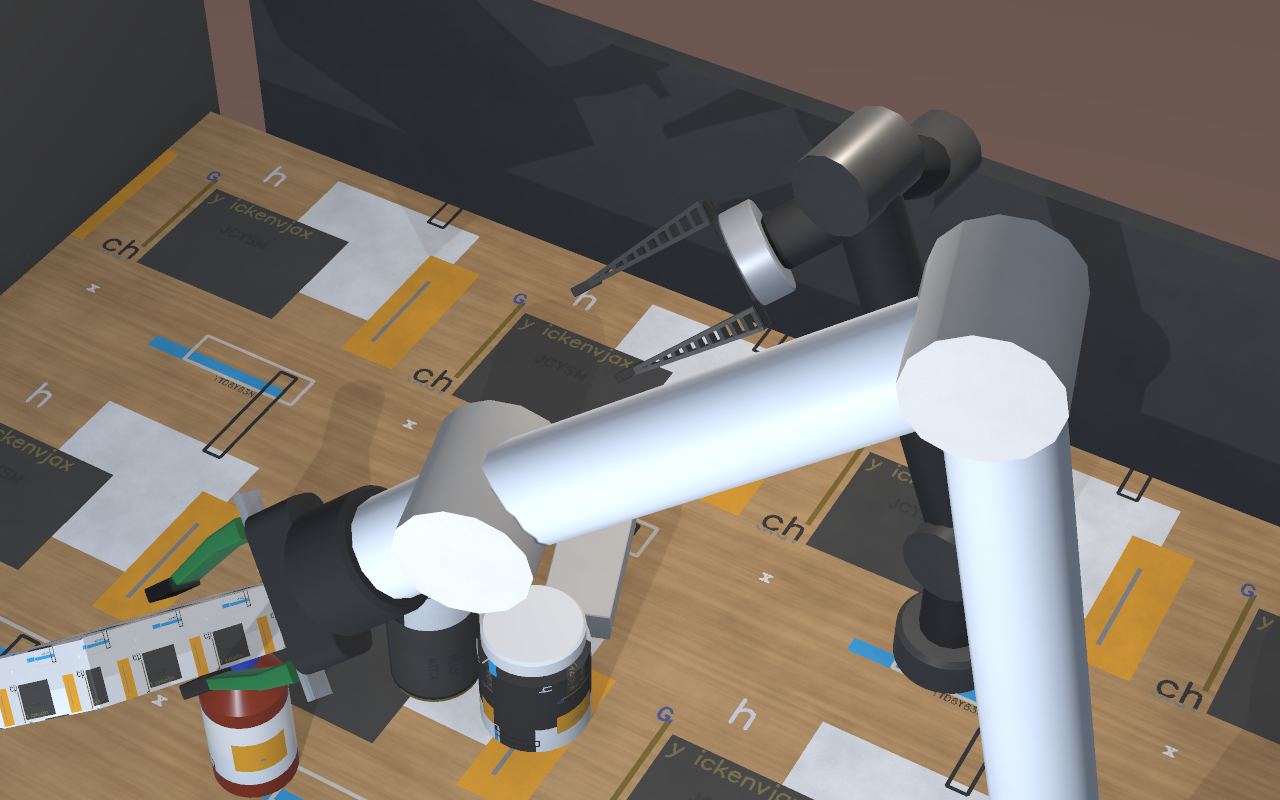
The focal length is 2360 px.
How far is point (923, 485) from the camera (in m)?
1.593
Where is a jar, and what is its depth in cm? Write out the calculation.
Location: (535, 671)
Edge pixels: (478, 669), (590, 667)
Size in the image = √((590 − 478)² + (669 − 667)²) = 112 px
True size ≈ 7.6 cm
Depth = focal length × true size / size in the image = 2360 × 7.6 / 112 = 160.1 cm
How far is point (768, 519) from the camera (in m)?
1.818
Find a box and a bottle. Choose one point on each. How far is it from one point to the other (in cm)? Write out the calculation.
Box: pixel (136, 656), depth ≈ 130.3 cm
Bottle: pixel (251, 735), depth ≈ 158.1 cm
Difference in the image plane ≈ 8.5 cm
Depth difference = 158.1 − 130.3 = 27.8 cm
Distance = √(difference in the image plane² + depth difference²) = √(8.5² + 27.8²) = 29.1 cm
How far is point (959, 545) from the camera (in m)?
1.128
